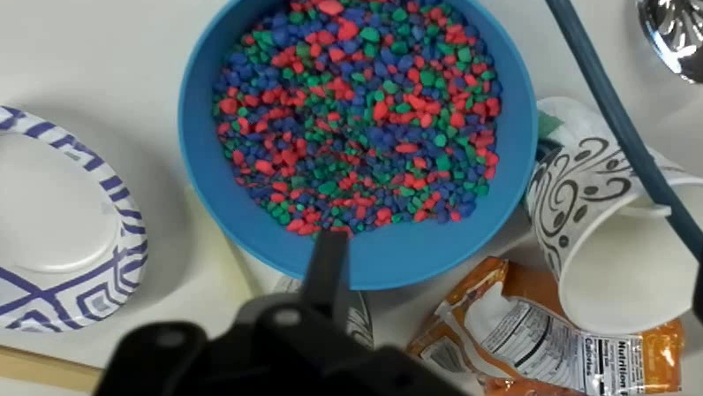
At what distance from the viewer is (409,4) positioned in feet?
1.002

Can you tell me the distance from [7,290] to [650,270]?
1.275 feet

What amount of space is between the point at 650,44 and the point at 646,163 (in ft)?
0.384

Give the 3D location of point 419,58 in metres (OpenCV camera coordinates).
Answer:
(0.034, -0.069, 0.318)

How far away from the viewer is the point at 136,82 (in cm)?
38.3

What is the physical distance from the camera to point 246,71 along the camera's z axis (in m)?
0.321

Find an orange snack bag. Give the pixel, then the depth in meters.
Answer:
(528,327), 0.364 meters

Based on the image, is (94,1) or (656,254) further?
(94,1)

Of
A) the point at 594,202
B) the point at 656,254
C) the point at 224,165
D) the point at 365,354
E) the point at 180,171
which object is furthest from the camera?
the point at 180,171

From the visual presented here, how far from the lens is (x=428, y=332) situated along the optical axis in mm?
434

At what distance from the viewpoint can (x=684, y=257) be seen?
0.998 ft

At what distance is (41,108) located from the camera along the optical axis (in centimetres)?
39.5

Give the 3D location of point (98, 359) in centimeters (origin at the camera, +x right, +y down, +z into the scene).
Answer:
(-18.2, 11.6, 48.3)

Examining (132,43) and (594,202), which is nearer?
(594,202)

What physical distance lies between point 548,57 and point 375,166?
0.377ft

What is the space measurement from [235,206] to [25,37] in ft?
0.504

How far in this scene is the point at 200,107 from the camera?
326 millimetres

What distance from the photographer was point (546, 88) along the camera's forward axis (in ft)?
1.192
